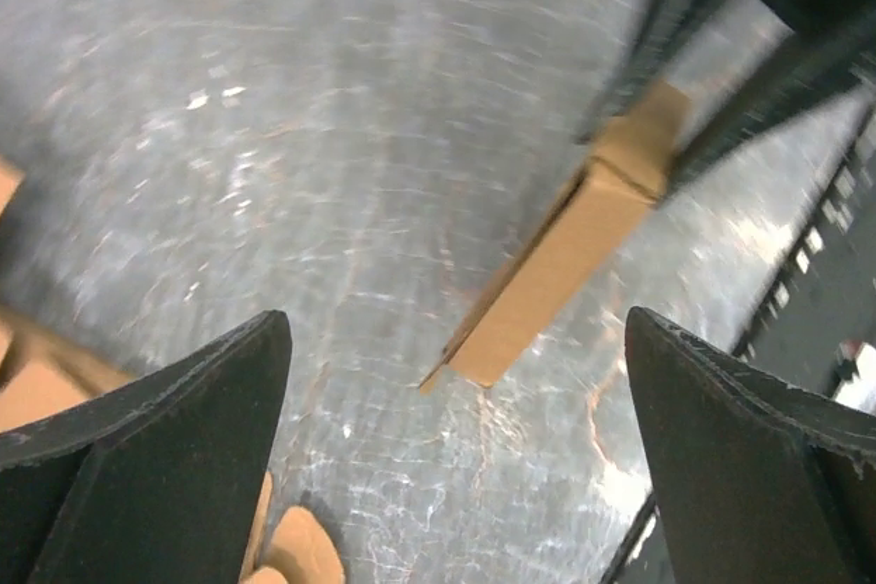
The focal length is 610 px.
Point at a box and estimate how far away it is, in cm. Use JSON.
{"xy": [616, 187], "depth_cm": 18.7}
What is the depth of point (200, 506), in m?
0.098
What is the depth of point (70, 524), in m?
0.066
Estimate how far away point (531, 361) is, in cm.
33.6
